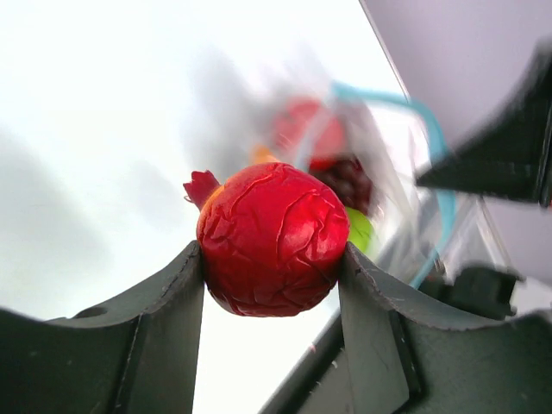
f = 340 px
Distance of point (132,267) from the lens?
0.295 meters
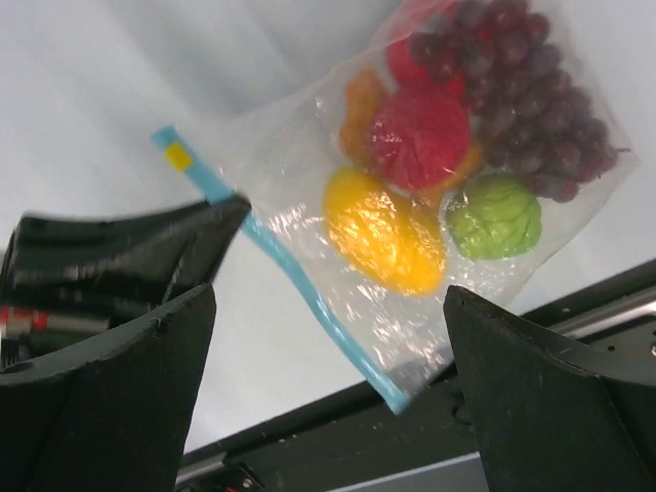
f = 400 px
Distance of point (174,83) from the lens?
0.408 meters
